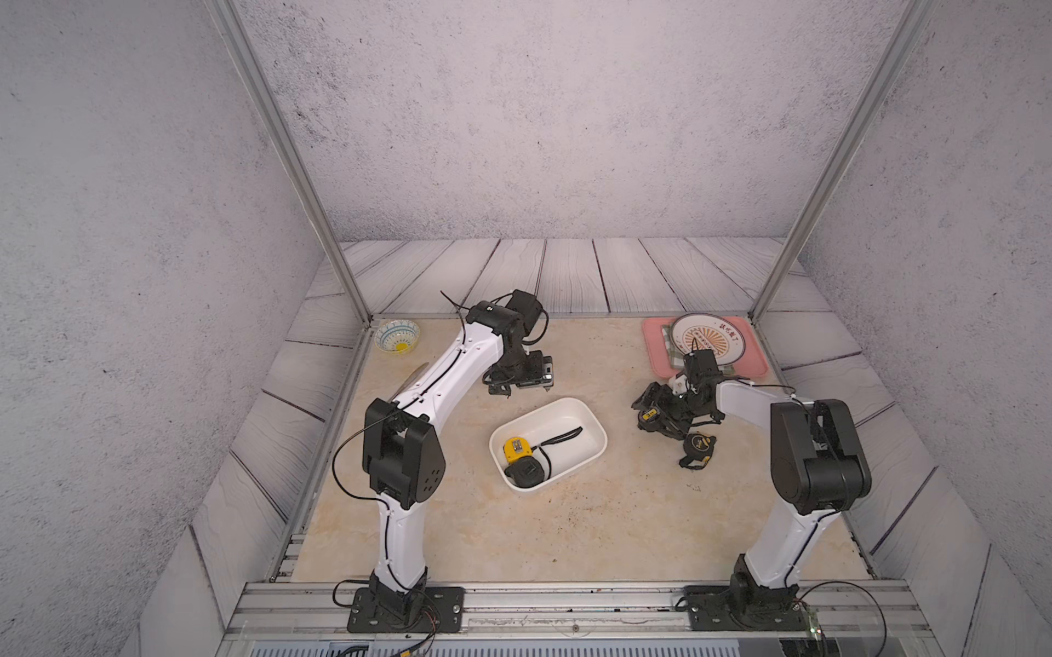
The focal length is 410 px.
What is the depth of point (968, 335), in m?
0.653
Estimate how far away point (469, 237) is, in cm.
108.2
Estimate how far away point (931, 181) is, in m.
0.715
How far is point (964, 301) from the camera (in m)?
0.659
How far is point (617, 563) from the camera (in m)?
0.808
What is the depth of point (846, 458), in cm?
51.8
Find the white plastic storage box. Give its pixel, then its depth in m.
(566, 433), 0.978 m
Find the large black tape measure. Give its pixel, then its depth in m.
(529, 472), 0.877 m
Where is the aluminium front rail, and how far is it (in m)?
(896, 619), 0.730 m
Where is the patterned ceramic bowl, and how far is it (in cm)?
(392, 336), 116.3 cm
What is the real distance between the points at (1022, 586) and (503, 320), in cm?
83.5
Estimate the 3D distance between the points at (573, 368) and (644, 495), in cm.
37.2
